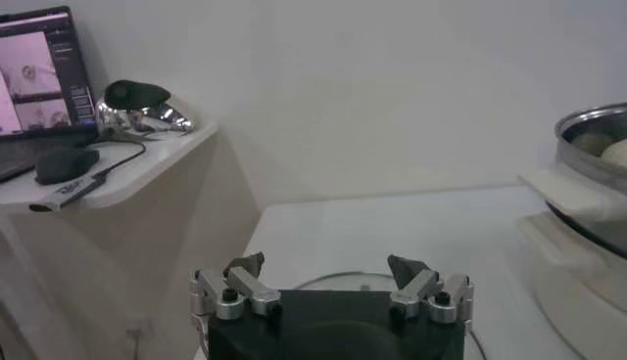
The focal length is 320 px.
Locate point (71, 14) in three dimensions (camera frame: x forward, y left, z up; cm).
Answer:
(63.2, 48.4, 33.1)

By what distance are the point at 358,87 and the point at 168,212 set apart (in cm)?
55.0

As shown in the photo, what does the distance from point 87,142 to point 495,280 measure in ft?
2.532

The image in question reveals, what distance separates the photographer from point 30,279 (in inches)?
35.85

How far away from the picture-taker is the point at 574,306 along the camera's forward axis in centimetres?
32.7

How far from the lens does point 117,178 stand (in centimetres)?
44.1

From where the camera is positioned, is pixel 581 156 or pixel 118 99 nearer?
pixel 581 156

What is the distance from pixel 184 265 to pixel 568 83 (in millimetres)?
957

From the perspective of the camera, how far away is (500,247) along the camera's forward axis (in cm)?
51.0

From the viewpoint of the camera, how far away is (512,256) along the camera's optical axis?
0.487m

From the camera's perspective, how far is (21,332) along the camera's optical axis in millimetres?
898

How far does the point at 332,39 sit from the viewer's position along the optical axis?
601 mm

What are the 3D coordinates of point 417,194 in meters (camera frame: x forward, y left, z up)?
(0.698, -0.222, -0.028)

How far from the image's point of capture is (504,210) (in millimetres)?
595

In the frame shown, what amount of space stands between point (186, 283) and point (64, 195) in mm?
573

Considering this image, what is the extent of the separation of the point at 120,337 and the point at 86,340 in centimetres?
13.1

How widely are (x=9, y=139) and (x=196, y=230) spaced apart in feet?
1.504

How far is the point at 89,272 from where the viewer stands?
91.4 centimetres

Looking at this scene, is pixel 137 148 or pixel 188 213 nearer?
pixel 137 148

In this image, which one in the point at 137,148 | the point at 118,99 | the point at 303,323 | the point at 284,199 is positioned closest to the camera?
the point at 303,323

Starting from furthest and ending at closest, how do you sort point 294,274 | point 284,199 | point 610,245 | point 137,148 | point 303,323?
point 284,199 > point 137,148 > point 294,274 > point 610,245 > point 303,323

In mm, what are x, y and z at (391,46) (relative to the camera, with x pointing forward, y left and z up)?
(596, -141, 250)

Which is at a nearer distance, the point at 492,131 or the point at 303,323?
the point at 303,323
